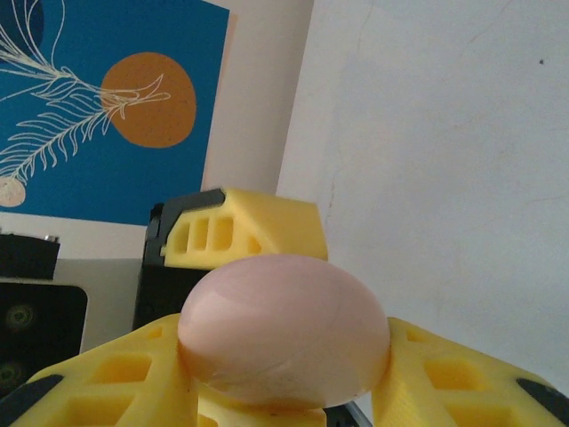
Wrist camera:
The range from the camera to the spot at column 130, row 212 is 24.7 in.
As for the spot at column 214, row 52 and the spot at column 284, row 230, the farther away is the spot at column 214, row 52.
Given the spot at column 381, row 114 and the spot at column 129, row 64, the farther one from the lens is the spot at column 129, row 64.
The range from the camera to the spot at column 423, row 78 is 13.4 in.
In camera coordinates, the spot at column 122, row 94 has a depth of 23.0 in.
